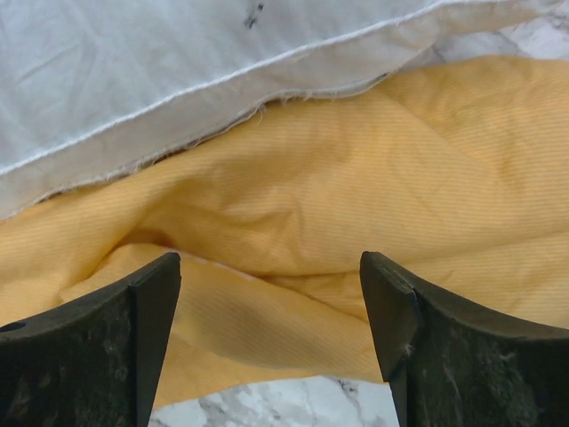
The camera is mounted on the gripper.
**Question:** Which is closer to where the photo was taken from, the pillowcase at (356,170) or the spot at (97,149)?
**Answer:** the spot at (97,149)

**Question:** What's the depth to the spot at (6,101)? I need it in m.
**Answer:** 0.128 meters

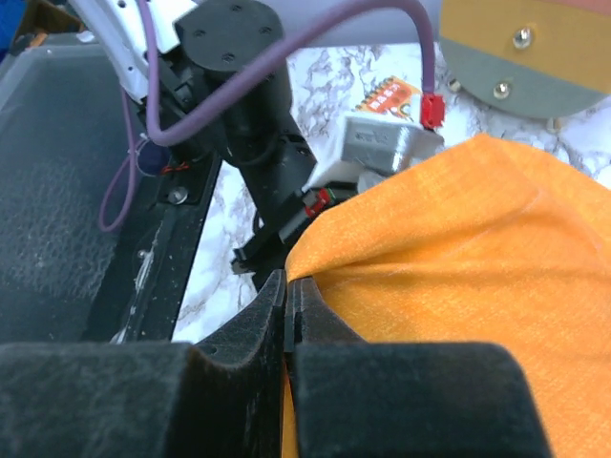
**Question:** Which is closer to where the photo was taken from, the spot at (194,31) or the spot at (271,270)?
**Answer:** the spot at (194,31)

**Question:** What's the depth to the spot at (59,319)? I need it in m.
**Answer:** 0.509 meters

